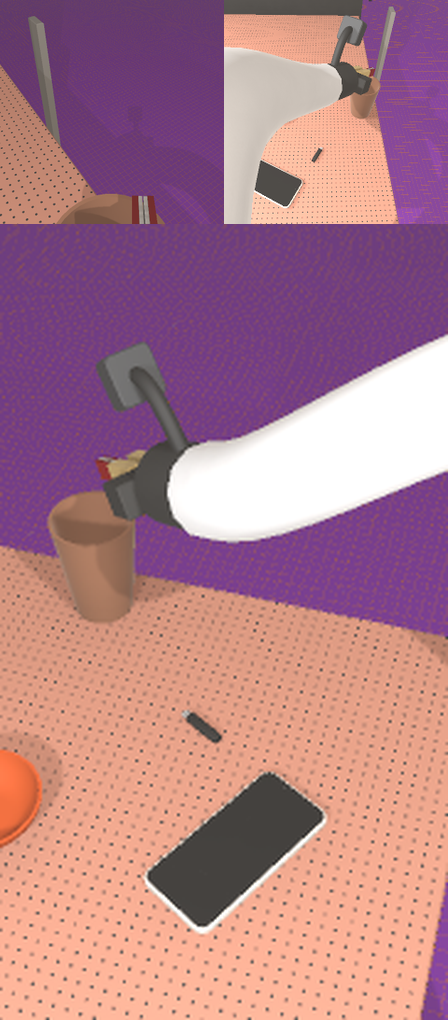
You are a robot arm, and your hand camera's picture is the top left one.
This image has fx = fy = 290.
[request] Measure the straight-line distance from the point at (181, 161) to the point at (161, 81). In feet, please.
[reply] 2.5
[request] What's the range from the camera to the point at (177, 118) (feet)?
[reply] 6.2
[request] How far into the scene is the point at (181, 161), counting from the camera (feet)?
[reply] 5.3
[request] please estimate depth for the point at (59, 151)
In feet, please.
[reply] 1.4
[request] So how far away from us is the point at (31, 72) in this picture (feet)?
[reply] 7.4
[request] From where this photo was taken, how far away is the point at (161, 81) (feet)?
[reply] 7.2
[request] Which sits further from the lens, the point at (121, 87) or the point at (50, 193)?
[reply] point at (121, 87)
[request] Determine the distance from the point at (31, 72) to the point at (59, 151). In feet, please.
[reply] 6.4
